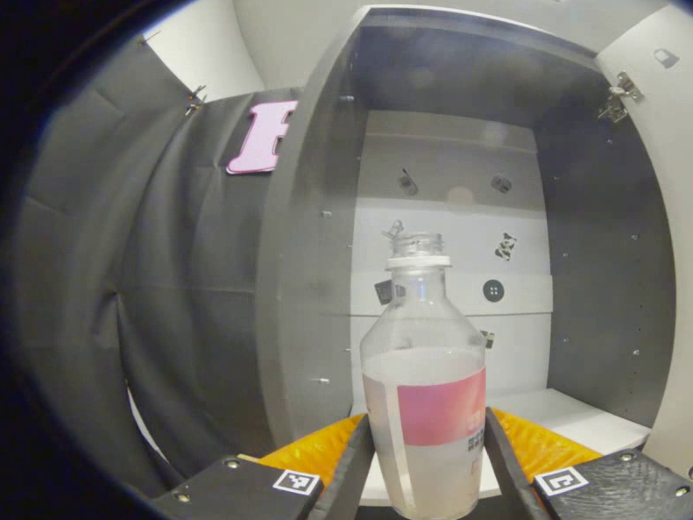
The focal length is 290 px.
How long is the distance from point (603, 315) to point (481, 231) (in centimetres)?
26.5

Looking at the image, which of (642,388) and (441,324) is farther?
(642,388)

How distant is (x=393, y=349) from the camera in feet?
0.346

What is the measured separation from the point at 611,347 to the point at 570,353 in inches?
4.13

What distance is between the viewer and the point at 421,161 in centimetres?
49.8

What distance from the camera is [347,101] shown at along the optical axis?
283 millimetres

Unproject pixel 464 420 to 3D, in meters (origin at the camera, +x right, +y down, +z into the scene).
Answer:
(0.045, 0.078, 0.092)

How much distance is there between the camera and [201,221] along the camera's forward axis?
0.722 metres

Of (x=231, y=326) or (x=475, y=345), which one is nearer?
(x=475, y=345)

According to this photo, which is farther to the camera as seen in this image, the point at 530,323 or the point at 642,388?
the point at 530,323

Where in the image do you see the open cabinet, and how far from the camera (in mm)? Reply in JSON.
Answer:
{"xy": [448, 215], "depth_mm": 465}

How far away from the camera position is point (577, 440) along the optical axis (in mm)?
171

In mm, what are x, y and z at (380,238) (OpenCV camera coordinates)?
(57, -40, 472)

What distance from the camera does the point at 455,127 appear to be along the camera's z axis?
0.509 meters

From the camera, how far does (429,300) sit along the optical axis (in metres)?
0.115

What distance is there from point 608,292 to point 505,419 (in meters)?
0.316

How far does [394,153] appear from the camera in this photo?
1.676 feet

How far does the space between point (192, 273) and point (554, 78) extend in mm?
918
